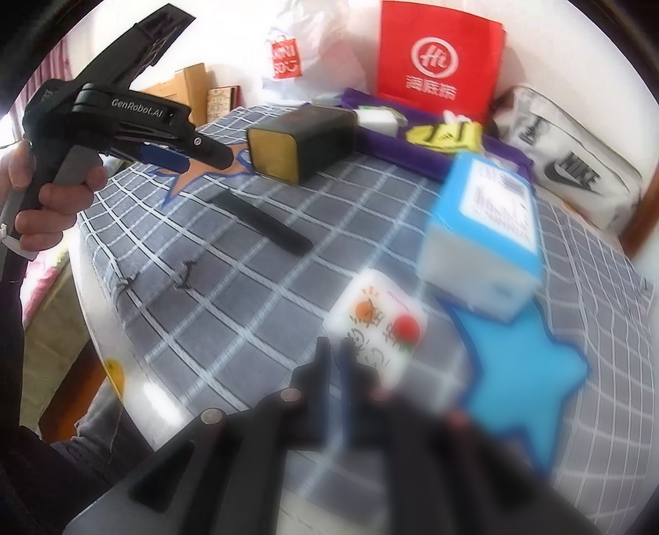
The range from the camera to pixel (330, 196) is 24.9 centimetres.
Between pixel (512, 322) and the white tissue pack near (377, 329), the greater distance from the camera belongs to pixel (512, 322).
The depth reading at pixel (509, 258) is 13.3 centimetres.
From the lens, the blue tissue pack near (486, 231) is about 14.4 centimetres away.
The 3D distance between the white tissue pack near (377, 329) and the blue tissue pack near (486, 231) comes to 9.8 centimetres.
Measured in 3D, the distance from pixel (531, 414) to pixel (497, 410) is 3.2 centimetres.
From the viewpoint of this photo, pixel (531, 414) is 11.6 centimetres away.
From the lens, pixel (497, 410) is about 12.3 centimetres away.
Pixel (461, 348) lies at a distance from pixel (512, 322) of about 5.8 centimetres.
